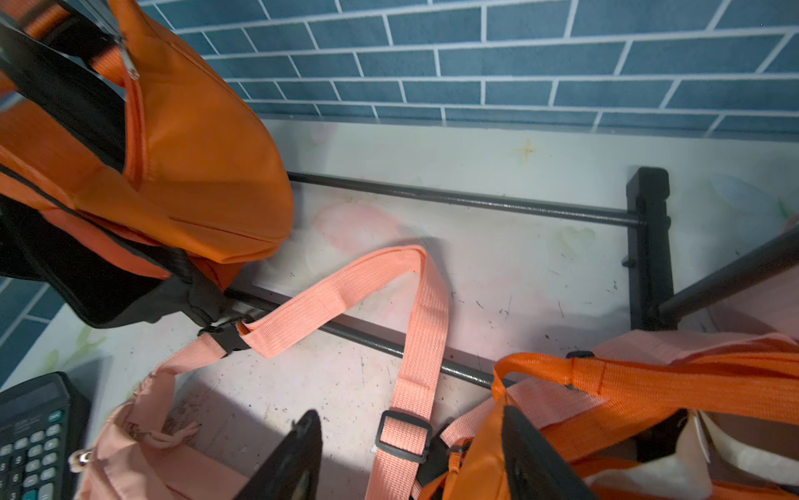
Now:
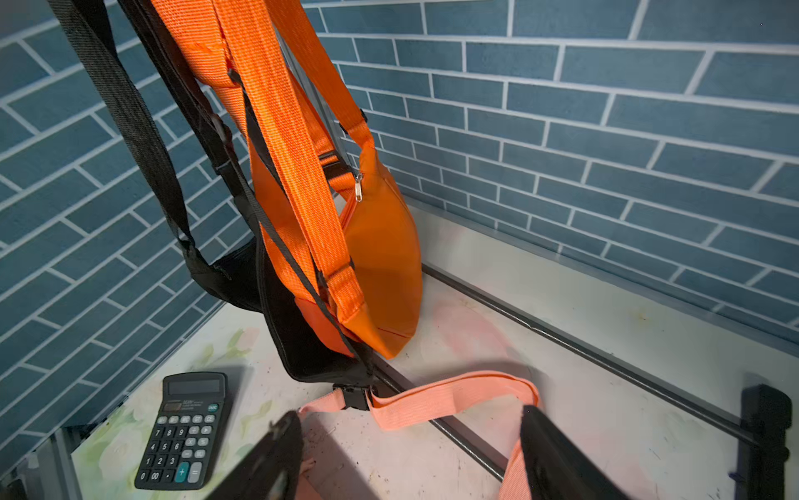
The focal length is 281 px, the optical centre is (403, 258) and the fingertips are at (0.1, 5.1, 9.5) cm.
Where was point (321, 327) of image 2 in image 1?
[91, 240]
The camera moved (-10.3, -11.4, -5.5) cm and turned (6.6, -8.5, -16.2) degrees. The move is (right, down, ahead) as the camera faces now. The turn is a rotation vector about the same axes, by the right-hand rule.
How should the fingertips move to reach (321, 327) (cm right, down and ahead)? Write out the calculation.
In image 1: (91, 240)
Lens distortion: small
With the camera's turn undone = (91, 240) rotated by (-6.6, 8.5, 16.2) degrees = (185, 204)
Parallax in x = 185 - 321 = -136 px
Pixels from centre = 185 - 403 = -218 px
Depth = (focal length · move right - pixels from centre · move ahead) / parallax = (281 · (-10.3) - (-218) · (-5.5)) / (-136) = (-2894.3 - 1199) / (-136) = -4093.3 / (-136) = 30.1 cm
Right of the camera ≈ -8.8 cm
Down from the camera ≈ 6.9 cm
Offset = (right, down, depth) - fingertips = (-8.8, 6.9, 30.1) - (0.1, 5.1, 9.5) = (-8.9, 1.8, 20.6) cm
Would the fingertips close on that exact spot? no
